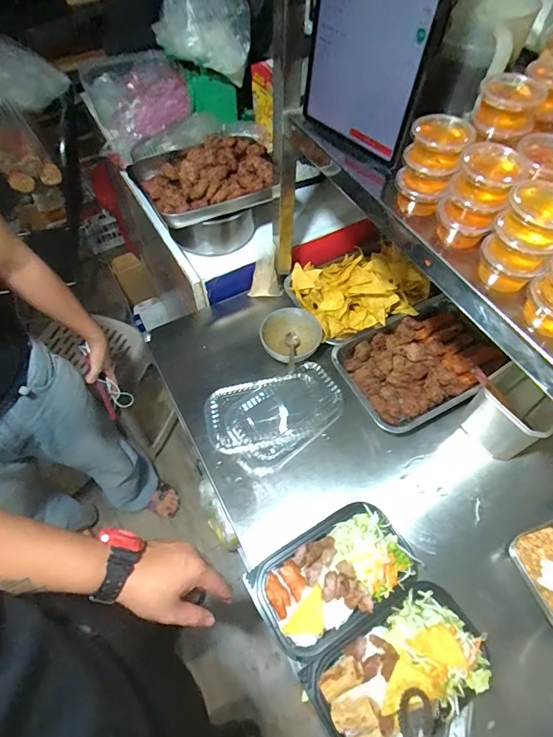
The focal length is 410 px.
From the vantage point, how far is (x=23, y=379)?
0.675 metres

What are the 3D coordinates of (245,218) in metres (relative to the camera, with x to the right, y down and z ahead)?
(-0.062, -0.301, 0.830)

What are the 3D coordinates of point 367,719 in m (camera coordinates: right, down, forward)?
(0.102, 0.394, 0.466)

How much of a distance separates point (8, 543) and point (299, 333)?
0.568 metres

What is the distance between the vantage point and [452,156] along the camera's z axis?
40.9cm

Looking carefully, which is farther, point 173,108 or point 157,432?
point 157,432

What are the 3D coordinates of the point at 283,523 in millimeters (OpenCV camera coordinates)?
(12, 254, 680)

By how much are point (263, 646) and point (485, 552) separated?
2.952ft

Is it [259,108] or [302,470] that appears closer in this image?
[302,470]

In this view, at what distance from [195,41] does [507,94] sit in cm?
71.9

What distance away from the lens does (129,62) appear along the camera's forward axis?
1010mm

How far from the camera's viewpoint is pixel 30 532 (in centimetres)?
41.1

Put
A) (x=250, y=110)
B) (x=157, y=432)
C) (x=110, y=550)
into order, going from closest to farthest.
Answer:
1. (x=110, y=550)
2. (x=250, y=110)
3. (x=157, y=432)

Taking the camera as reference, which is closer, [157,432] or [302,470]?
[302,470]

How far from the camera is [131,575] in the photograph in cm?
45.7

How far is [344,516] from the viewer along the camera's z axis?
24.63 inches

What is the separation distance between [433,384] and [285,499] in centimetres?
33.0

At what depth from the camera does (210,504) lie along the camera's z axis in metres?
1.227

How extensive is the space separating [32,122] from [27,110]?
7.8 centimetres

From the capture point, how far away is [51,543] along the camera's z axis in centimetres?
41.9

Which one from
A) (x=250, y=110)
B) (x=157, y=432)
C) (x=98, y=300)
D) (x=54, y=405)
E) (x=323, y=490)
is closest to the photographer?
(x=323, y=490)

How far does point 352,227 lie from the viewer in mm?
914

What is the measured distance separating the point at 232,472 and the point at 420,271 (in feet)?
1.694
